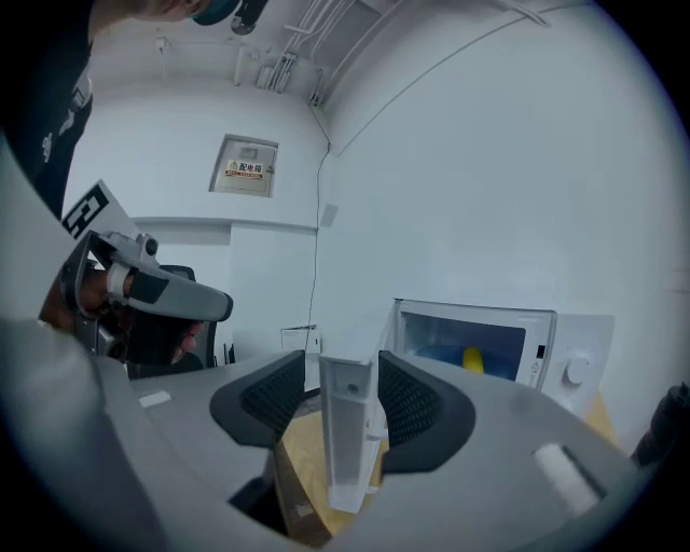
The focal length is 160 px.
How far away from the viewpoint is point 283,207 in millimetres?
1187

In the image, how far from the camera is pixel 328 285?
1337mm

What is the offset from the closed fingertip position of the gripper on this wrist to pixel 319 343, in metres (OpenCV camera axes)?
(-0.181, 0.496, 1.111)

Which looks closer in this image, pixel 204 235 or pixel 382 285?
pixel 382 285

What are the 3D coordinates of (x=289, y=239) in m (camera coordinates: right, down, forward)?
(-0.424, -0.264, 1.231)

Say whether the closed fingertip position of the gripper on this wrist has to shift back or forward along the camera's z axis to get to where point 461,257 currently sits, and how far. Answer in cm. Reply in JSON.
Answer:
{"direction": "forward", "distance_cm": 39.9}

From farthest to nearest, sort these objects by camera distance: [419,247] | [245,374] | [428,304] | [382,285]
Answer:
[382,285] → [419,247] → [428,304] → [245,374]

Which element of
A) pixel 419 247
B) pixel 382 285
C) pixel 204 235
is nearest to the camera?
pixel 419 247

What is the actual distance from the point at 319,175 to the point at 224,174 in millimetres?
797

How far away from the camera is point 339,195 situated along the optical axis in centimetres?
122.0

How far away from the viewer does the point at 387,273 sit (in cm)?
81.5

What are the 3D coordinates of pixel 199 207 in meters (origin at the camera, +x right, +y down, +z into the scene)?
(-0.991, -0.456, 0.866)

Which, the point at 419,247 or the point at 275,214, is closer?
the point at 419,247

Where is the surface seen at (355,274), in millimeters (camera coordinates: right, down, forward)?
(75, 5, 1045)

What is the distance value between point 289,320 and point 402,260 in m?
0.94

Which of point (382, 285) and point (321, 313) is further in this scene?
point (321, 313)

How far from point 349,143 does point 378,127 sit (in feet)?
1.13

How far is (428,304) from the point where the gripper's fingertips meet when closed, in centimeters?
30.1

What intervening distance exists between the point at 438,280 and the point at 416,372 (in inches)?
24.37

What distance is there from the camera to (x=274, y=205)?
115.4 centimetres

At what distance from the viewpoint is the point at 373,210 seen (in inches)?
35.64

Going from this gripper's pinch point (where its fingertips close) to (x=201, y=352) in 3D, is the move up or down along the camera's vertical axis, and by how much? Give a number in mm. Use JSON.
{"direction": "down", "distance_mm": 327}

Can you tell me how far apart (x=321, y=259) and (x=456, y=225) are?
1003 mm

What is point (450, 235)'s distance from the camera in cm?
54.2

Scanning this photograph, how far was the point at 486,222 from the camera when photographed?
42.6 cm

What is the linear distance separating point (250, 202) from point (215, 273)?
585 mm

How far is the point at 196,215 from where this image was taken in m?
0.85
